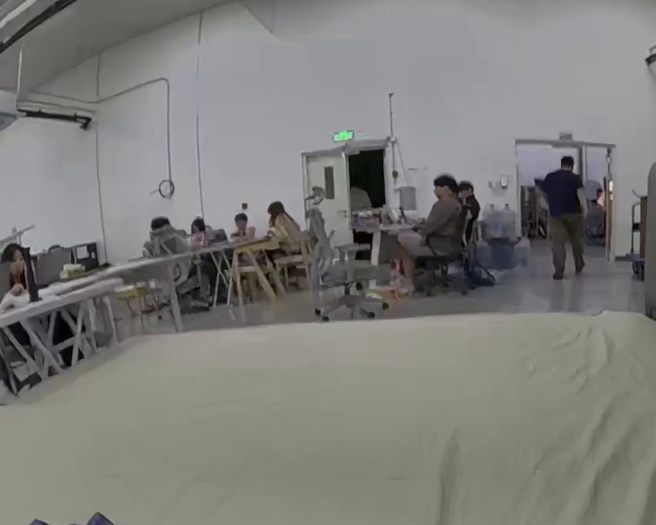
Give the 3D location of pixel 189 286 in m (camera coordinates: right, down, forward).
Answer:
(-1.701, 0.222, 5.268)

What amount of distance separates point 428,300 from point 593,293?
184.2cm

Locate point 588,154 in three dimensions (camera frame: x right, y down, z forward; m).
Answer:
(4.241, -2.109, 6.443)

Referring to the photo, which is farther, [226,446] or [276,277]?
[276,277]

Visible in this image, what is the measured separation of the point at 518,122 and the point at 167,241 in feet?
18.20

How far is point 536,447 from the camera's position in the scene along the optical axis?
1.648 ft

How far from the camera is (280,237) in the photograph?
5.80 m

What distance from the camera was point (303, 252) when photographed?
19.619 feet

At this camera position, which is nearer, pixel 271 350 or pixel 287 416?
pixel 287 416

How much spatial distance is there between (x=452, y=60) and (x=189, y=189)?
5.03 meters

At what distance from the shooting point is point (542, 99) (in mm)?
6475

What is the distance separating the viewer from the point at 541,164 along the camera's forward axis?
6.66 meters

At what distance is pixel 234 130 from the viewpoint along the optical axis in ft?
25.26

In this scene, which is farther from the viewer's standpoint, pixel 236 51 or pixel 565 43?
pixel 236 51

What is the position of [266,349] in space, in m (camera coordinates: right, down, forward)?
(-0.182, 0.243, 1.250)

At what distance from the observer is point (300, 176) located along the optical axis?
7.51m

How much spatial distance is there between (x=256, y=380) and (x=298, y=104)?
711.2 cm

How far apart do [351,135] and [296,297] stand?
3216 mm

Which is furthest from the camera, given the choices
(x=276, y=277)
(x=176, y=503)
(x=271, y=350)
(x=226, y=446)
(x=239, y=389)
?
(x=276, y=277)

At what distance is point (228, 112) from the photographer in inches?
303.11

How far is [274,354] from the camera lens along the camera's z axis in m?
1.18

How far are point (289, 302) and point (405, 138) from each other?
11.817 feet

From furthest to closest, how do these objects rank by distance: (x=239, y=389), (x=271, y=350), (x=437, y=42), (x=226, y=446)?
(x=437, y=42) > (x=271, y=350) > (x=239, y=389) > (x=226, y=446)
